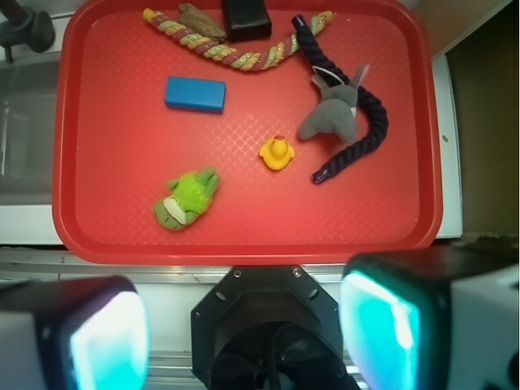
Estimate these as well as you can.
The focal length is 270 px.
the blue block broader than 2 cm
Yes.

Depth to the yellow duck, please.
About 26.4 cm.

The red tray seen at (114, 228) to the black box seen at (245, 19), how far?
About 25.7 cm.

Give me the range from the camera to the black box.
About 27.2 cm.

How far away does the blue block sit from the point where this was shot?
About 27.2 cm.

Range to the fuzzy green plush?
About 24.8 cm.

